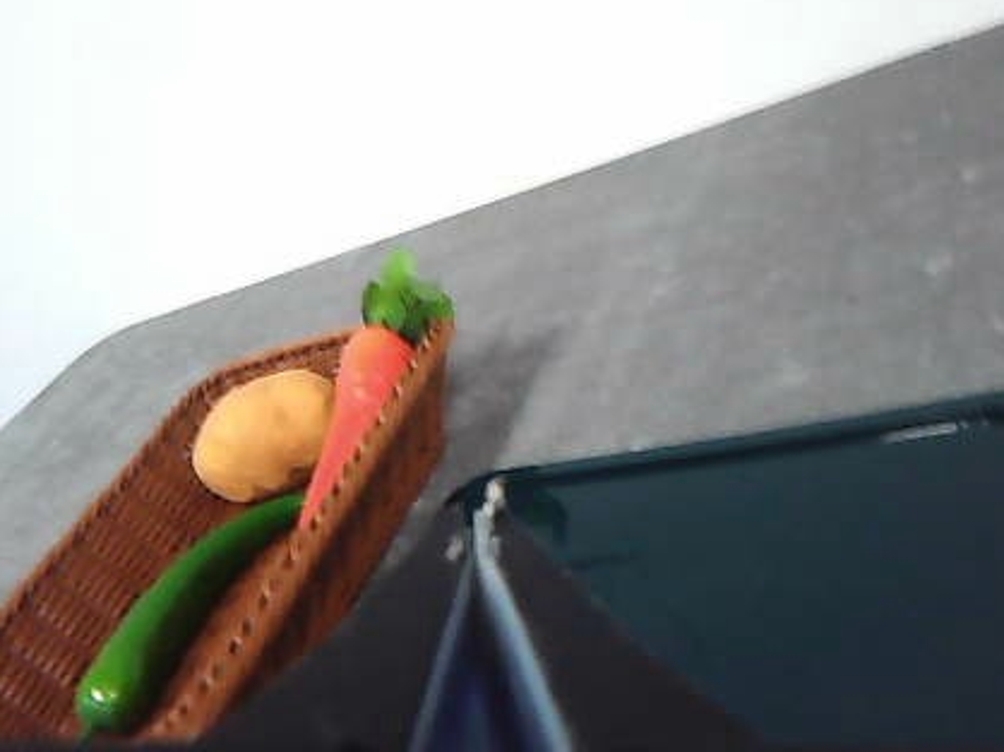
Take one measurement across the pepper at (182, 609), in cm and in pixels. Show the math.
True size: about 2.9 cm
Edges: (152, 586), (200, 622)
Apparent size = sqrt((200 - 152)^2 + (622 - 586)^2) = 60 px
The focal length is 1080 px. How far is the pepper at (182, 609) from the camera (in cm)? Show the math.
Distance = focal length * true size / apparent size = 1080 * 2.9 / 60 = 52.2 cm
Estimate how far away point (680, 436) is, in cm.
48.6
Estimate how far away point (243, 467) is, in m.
0.580
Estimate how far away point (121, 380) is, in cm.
97.8
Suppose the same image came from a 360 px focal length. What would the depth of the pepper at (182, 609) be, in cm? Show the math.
Distance = focal length * true size / apparent size = 360 * 2.9 / 60 = 17.4 cm
